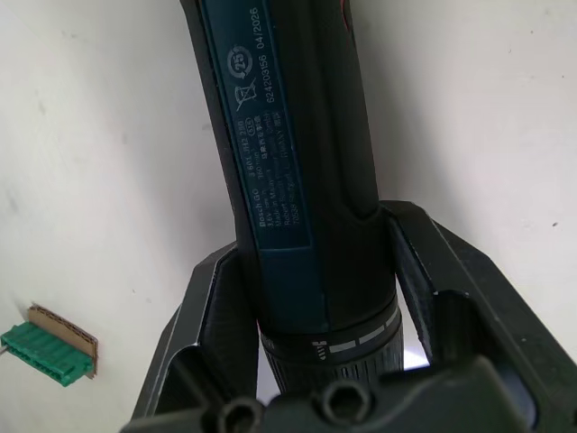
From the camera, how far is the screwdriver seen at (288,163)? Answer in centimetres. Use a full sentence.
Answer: The screwdriver seen at (288,163) has a depth from the camera of 6.8 centimeters.
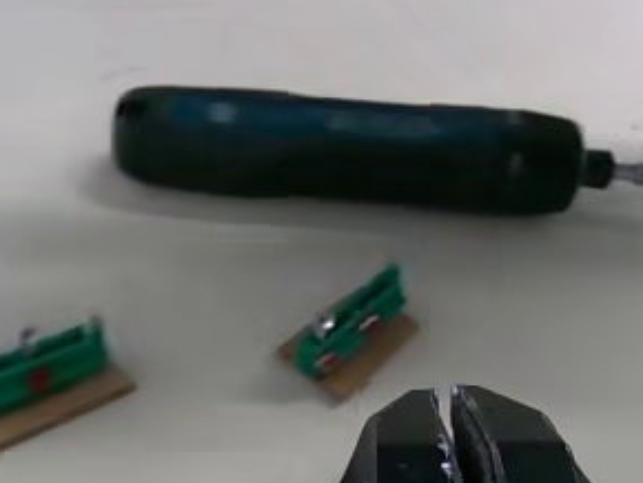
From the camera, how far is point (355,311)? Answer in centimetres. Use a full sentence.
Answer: Point (355,311) has a depth from the camera of 26.9 centimeters.
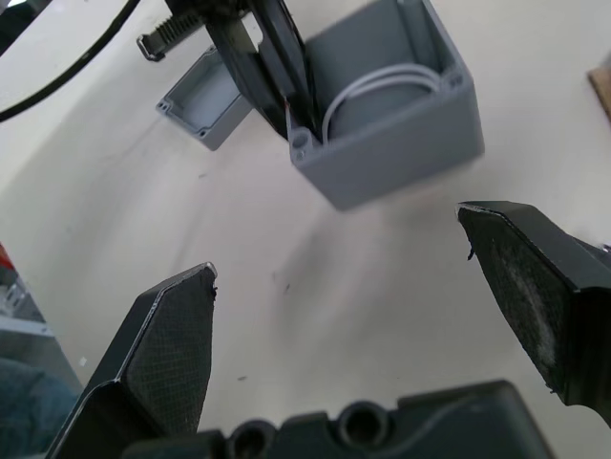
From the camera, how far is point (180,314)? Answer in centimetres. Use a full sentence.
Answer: Point (180,314) has a depth from the camera of 8.3 centimeters.
